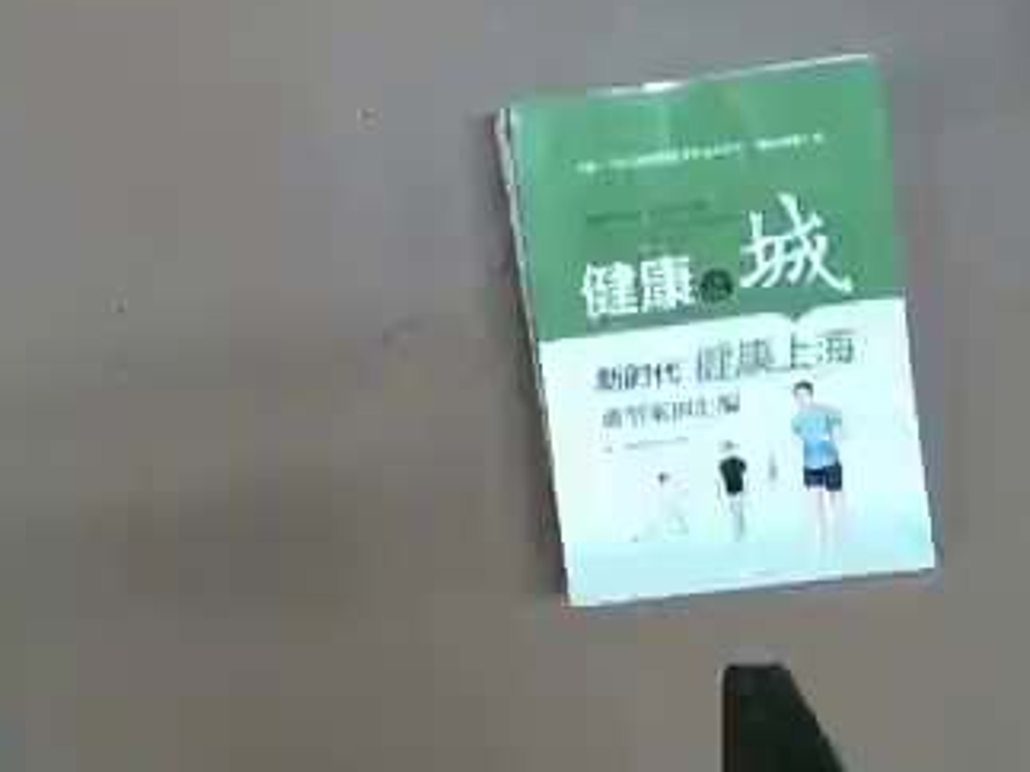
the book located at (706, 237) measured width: 6.8 inches.
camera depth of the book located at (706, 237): 22.6 inches.
